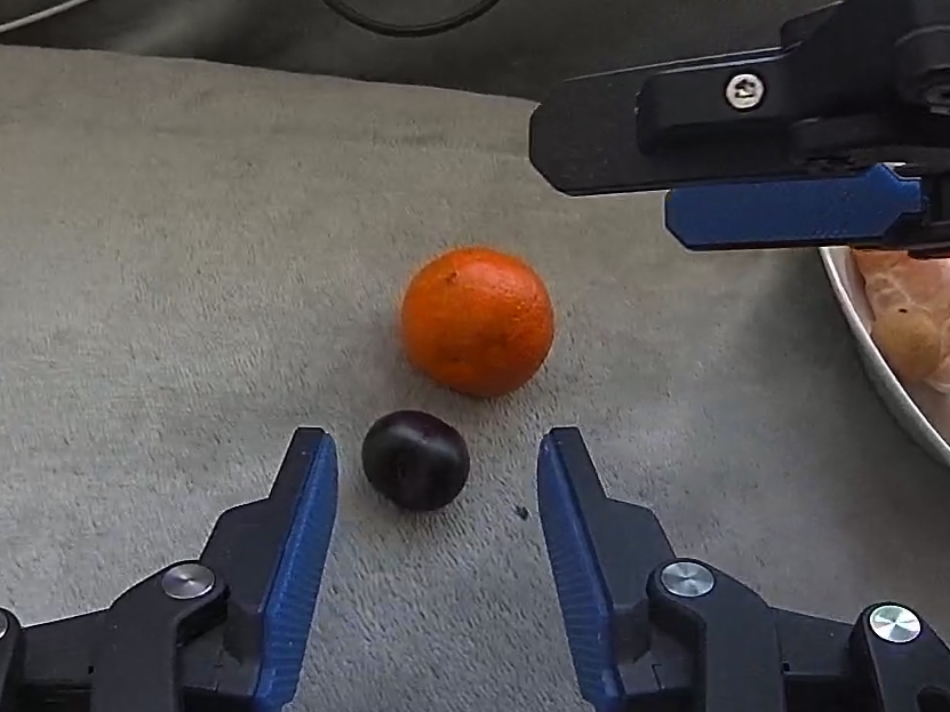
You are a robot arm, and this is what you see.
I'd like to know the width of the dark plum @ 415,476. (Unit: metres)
0.024 metres
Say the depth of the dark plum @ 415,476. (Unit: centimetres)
14.2 centimetres
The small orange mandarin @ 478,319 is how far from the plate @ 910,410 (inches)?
4.9 inches
